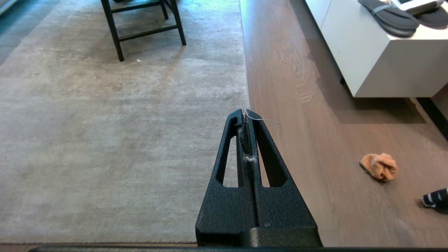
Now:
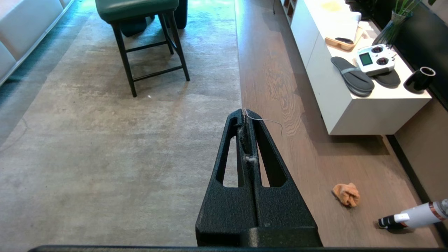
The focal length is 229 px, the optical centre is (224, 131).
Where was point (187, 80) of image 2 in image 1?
[183, 45]
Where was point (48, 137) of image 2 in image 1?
[15, 102]
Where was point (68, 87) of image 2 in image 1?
[44, 51]
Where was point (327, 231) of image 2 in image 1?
[358, 211]
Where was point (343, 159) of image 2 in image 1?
[370, 127]
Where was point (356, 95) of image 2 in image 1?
[395, 35]
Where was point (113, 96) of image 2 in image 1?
[96, 60]
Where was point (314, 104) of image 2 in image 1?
[331, 69]
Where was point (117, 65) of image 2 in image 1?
[103, 29]
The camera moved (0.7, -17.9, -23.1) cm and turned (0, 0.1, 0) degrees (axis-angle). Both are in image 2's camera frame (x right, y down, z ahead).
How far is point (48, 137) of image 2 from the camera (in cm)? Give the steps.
In image 1: (15, 102)
Lens distortion: small
Without the rotation = (15, 102) rotated by (0, -0.1, 0) degrees = (14, 102)
Parallax in y = 102 − 137 = -35 px
Pixels from centre = 102 − 131 = -29 px
Depth = (focal length × move down − pixels from centre × move ahead) ÷ parallax = (229 × (-17.9) − (-29) × (-23.1)) ÷ (-35) = (-4099.1 − 669.9) ÷ (-35) = -4769 ÷ (-35) = 136.3 cm
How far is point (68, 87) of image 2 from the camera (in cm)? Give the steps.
In image 1: (44, 51)
Lens distortion: small
Without the rotation = (44, 51) rotated by (0, -0.1, 0) degrees = (43, 51)
Parallax in y = 51 − 87 = -36 px
Pixels from centre = 51 − 131 = -80 px
Depth = (focal length × move down − pixels from centre × move ahead) ÷ parallax = (229 × (-17.9) − (-80) × (-23.1)) ÷ (-36) = (-4099.1 − 1848) ÷ (-36) = -5947.1 ÷ (-36) = 165.2 cm
